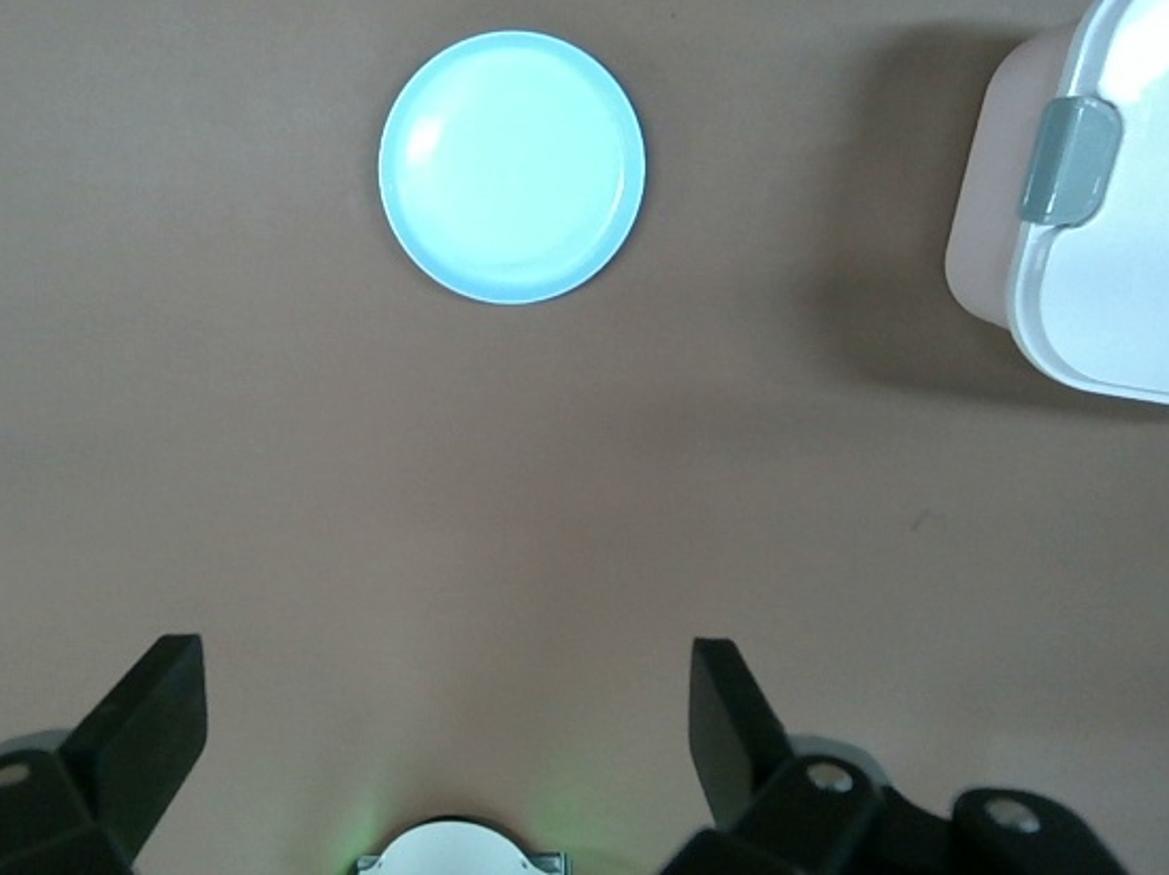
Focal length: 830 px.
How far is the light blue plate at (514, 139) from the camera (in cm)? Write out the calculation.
Actual span ≈ 18.5 cm
Edges: (512, 32), (512, 303)
Span in the image = 303 - 32 = 271 px
Distance = focal length × actual span / span in the image = 830 × 18.5 / 271 = 56.7 cm
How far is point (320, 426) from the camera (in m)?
0.64
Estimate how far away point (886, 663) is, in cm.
67.0
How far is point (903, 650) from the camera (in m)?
0.67
